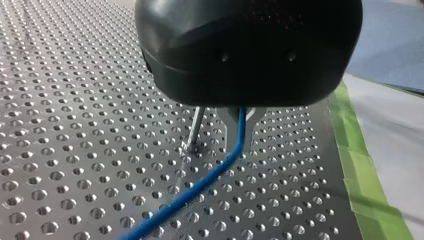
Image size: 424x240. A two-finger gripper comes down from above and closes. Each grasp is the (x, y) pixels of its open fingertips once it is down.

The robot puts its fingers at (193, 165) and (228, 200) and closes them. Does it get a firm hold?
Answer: Yes

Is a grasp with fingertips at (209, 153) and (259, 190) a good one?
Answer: No

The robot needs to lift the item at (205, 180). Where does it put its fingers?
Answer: [[185, 163], [233, 207]]

